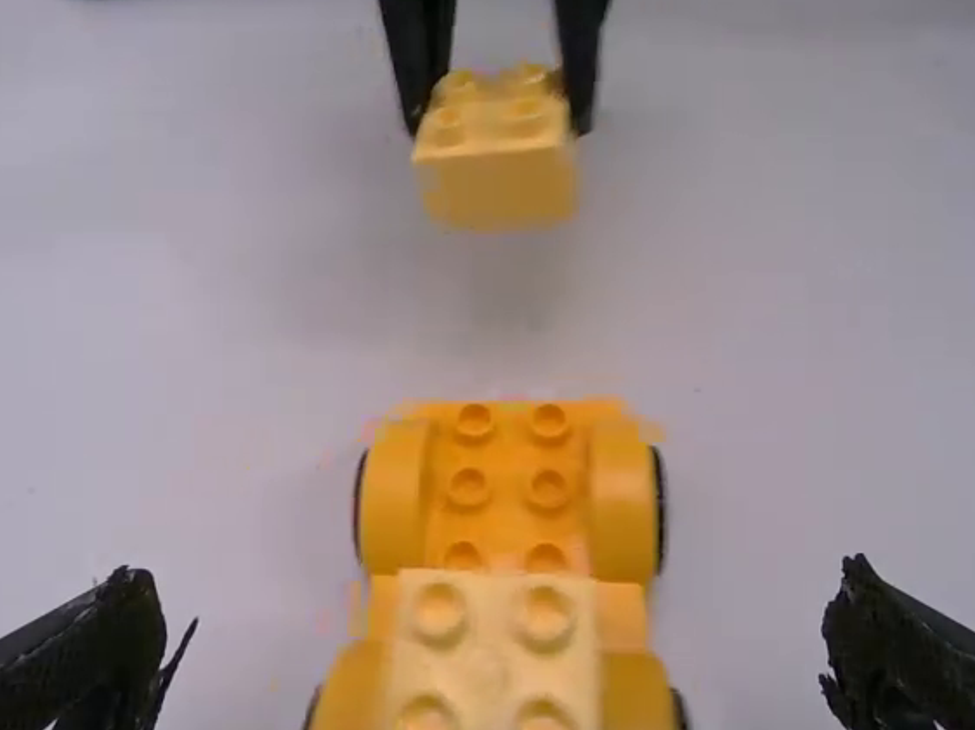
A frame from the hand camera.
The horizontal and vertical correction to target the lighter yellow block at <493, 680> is 0.1 centimeters right and 1.2 centimeters down.
